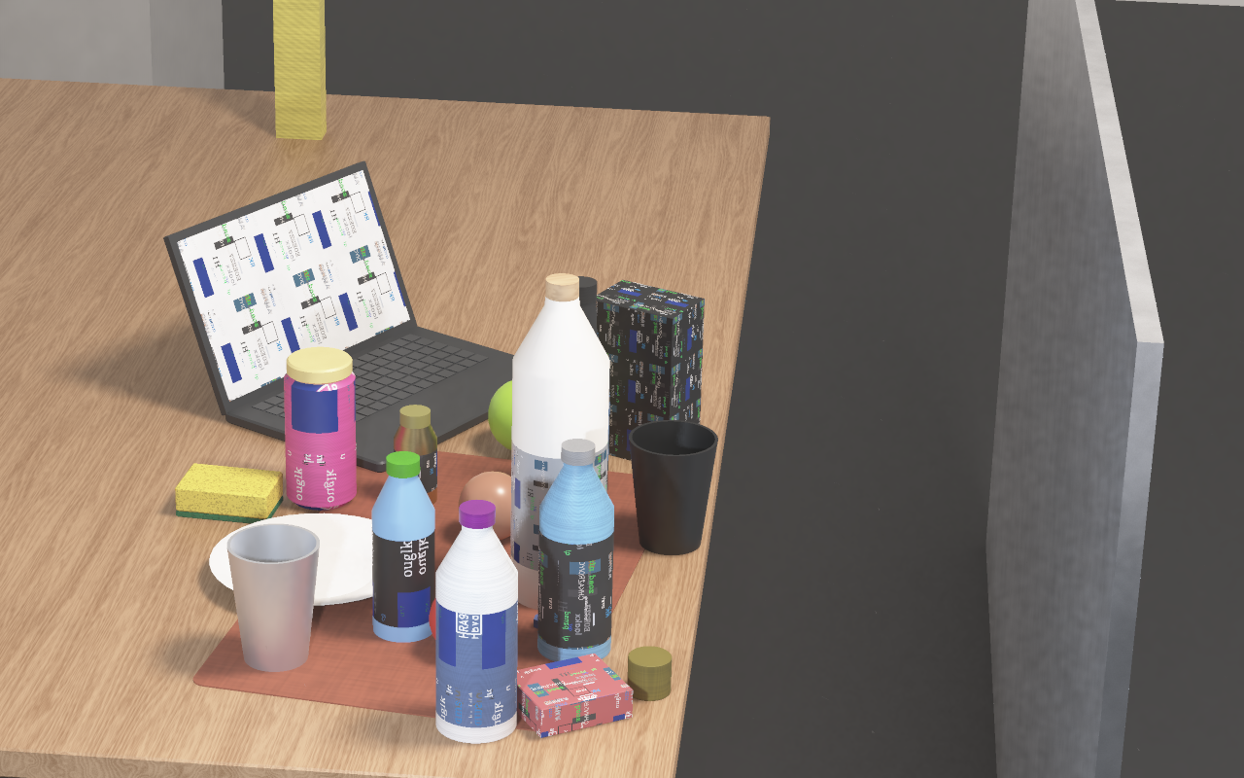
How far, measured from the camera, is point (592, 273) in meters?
3.583

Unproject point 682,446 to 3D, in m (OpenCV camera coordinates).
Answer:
(0.059, 0.056, 2.907)

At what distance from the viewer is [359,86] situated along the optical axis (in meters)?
6.407

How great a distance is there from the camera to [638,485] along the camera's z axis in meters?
2.864

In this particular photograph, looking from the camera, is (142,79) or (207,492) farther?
(142,79)

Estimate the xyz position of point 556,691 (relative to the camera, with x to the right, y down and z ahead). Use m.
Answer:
(-0.056, 0.259, 2.567)

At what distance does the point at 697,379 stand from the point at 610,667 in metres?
0.489

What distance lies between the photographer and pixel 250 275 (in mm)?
3192

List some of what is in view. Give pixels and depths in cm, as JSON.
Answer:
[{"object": "cup", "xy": [274, 593], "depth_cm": 260.6}, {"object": "bottle", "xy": [476, 632], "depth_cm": 249.7}]

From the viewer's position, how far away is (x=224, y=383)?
3.143 m

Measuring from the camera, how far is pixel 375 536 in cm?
267.6

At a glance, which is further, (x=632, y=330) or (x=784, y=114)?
(x=784, y=114)

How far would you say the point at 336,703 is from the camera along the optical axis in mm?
2597

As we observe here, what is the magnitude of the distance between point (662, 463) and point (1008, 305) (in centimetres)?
142.6

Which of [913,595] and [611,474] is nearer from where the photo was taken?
[611,474]

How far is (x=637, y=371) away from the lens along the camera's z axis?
3.043 metres

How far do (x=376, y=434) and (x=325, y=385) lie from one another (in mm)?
206

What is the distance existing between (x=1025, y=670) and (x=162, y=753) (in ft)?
3.867
